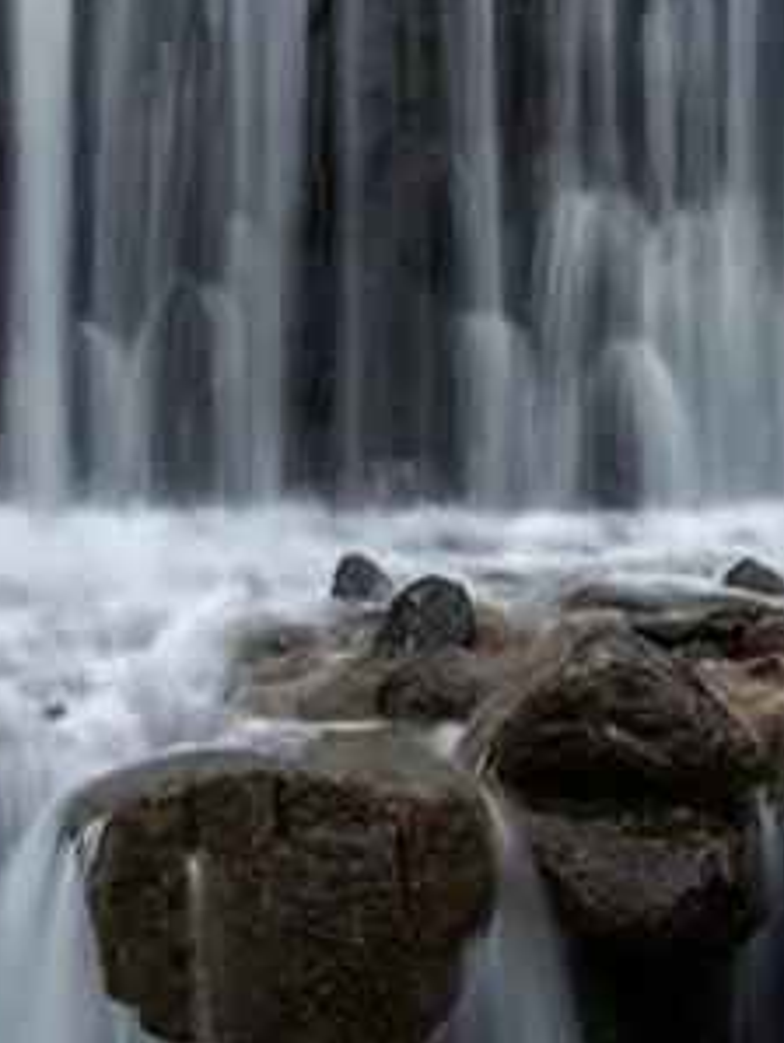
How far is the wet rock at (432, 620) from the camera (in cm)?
956.2
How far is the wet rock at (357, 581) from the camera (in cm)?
1044.5
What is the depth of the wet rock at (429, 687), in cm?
900.8
